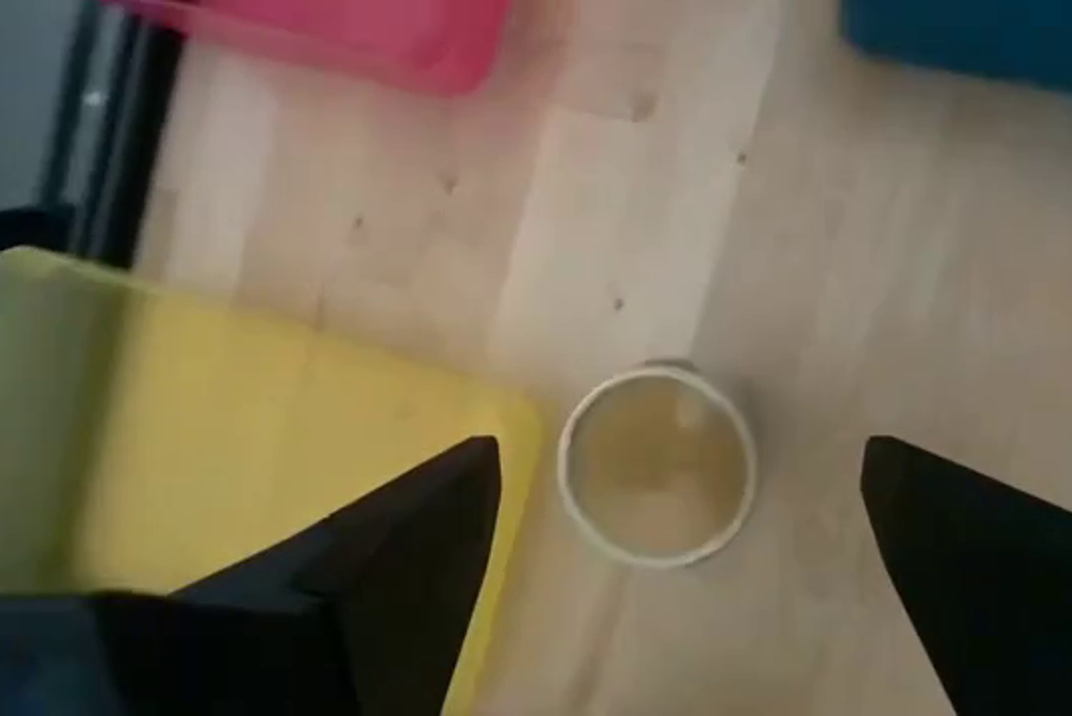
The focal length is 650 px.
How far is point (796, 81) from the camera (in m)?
0.282
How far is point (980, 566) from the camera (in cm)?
7.7
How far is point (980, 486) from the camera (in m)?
0.085
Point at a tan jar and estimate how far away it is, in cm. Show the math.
Pixel: (656, 470)
Edge pixels: (586, 396), (730, 540)
Apparent size = √((730 − 586)² + (540 − 396)²) = 204 px
Actual size ≈ 5.6 cm
Depth = focal length × actual size ÷ apparent size = 650 × 5.6 ÷ 204 = 17.8 cm
